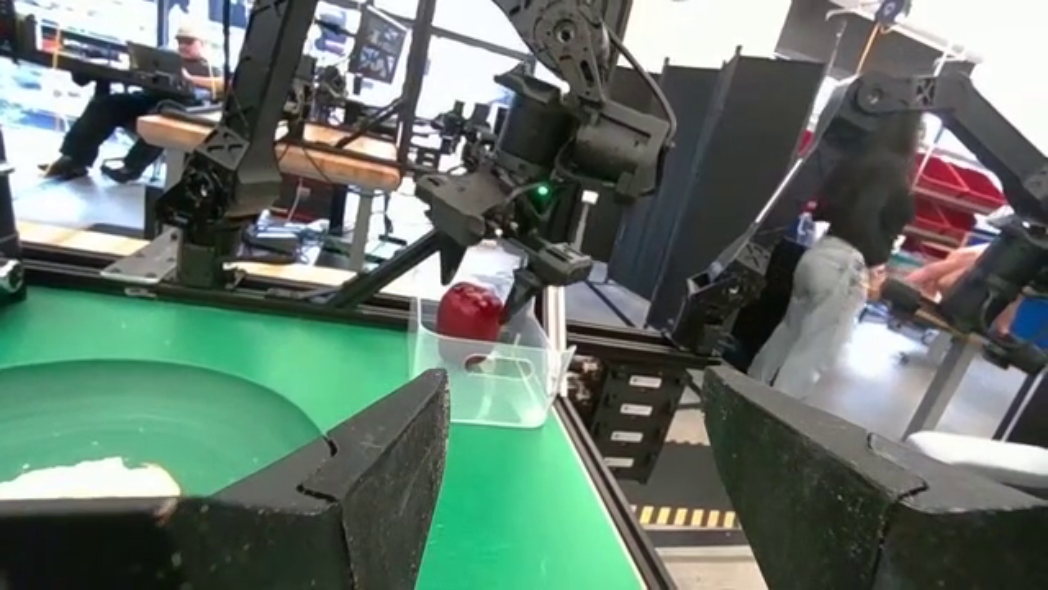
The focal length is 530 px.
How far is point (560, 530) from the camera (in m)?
0.361
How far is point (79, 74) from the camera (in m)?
3.056
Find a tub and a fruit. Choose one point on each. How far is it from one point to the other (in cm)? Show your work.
Tub: at (493, 381), depth ≈ 44.6 cm
Fruit: at (472, 308), depth ≈ 51.2 cm
Difference in the image plane ≈ 6.4 cm
Depth difference = 51.2 - 44.6 = 6.6 cm
Distance = √(difference in the image plane² + depth difference²) = √(6.4² + 6.6²) = 9.2 cm
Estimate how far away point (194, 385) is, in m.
0.360
